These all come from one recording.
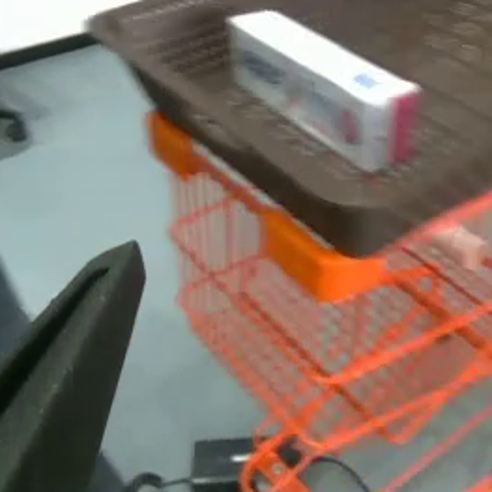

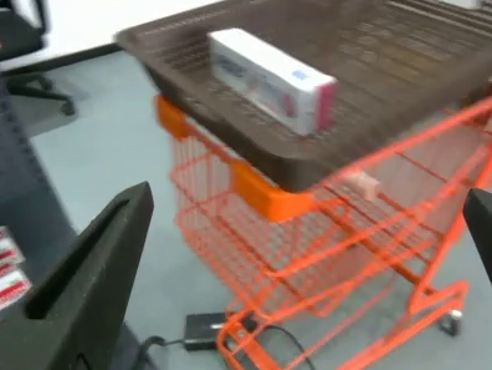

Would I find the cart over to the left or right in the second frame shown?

Right

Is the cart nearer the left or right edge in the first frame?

Right

